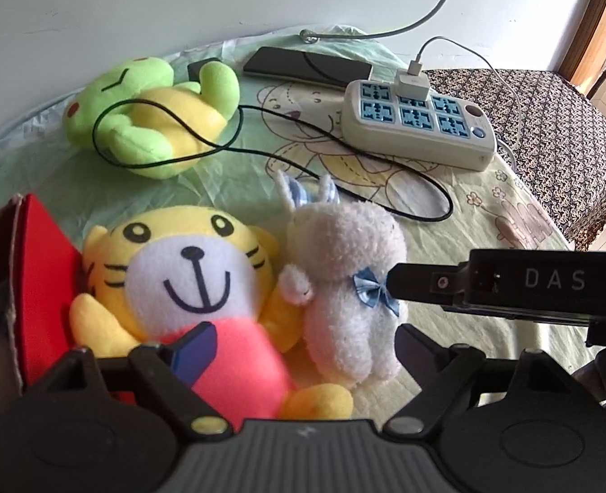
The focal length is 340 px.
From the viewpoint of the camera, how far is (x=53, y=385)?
66mm

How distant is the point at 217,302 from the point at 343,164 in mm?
207

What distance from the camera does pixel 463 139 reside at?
0.304 m

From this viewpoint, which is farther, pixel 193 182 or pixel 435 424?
pixel 193 182

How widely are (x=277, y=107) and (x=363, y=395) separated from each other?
31.6 centimetres

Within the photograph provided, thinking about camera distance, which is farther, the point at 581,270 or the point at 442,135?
the point at 442,135

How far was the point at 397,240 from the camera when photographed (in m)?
0.204

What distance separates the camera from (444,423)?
0.062 meters

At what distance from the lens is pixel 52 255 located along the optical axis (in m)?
0.140

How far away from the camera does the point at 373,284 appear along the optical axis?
0.661ft

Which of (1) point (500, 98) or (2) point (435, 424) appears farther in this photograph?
(1) point (500, 98)

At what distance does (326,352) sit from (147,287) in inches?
4.06

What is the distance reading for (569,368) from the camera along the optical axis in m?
0.212

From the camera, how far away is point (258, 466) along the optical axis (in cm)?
4.9

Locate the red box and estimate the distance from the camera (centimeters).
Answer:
[35,271], 11.8 centimeters

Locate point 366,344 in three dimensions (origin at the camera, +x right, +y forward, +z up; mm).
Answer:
(36, 185, -56)

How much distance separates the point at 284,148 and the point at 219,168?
69 mm

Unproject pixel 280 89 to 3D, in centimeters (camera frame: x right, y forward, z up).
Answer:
(-3.0, 38.8, 19.6)
